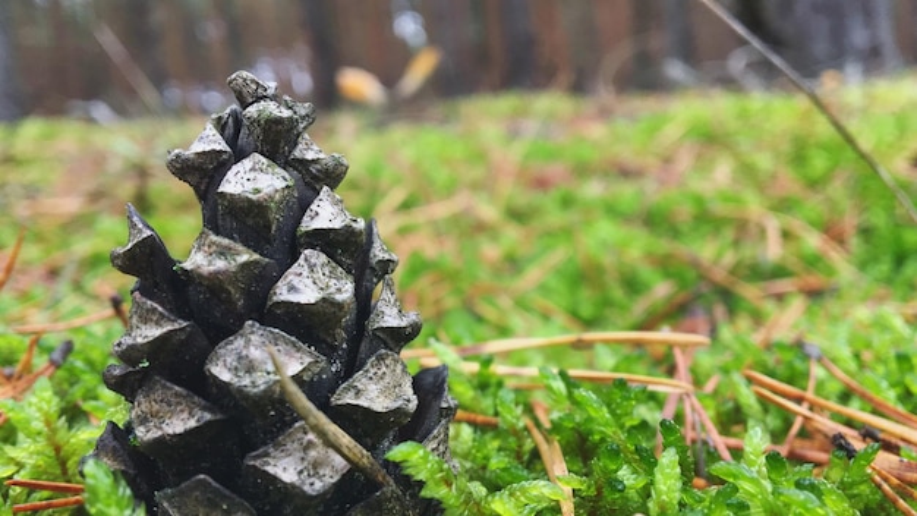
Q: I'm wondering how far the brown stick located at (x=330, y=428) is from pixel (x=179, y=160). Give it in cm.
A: 2.9
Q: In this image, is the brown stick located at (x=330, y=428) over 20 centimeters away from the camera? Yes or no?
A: No
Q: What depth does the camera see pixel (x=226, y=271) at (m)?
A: 0.090
